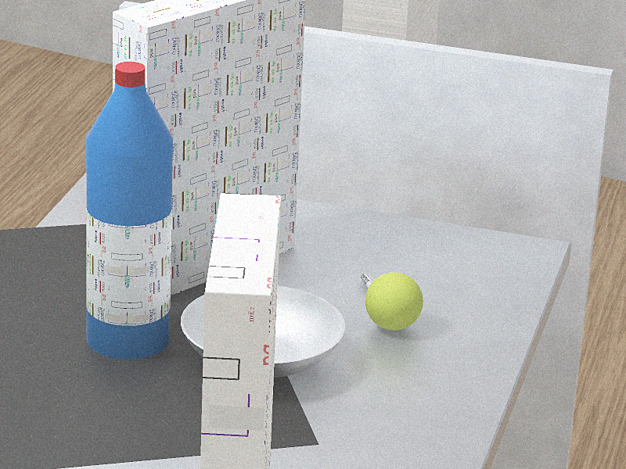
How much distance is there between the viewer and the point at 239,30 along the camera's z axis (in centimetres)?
231.6

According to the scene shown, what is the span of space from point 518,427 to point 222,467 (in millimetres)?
1046

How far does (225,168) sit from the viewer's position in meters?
2.378

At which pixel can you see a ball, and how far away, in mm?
(393, 301), 2304 mm

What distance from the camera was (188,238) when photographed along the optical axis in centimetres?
237.6

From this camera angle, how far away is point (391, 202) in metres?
2.743

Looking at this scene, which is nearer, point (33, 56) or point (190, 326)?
point (190, 326)

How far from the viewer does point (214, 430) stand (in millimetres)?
1829

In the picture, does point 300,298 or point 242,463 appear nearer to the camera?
point 242,463

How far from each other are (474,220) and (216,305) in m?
0.990

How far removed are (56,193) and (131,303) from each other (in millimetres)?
2295

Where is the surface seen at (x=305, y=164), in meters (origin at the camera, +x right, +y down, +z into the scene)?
(-0.009, -0.089, 2.754)

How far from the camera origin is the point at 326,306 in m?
2.299

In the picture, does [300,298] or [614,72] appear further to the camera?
[614,72]

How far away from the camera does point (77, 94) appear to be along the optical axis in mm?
4972

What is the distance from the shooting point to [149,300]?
223.6cm

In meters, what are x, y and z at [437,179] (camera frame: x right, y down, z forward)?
(0.157, -0.069, 2.712)

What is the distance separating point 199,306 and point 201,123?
19.9 cm

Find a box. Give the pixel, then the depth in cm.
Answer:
(220, 109), 233.9 cm
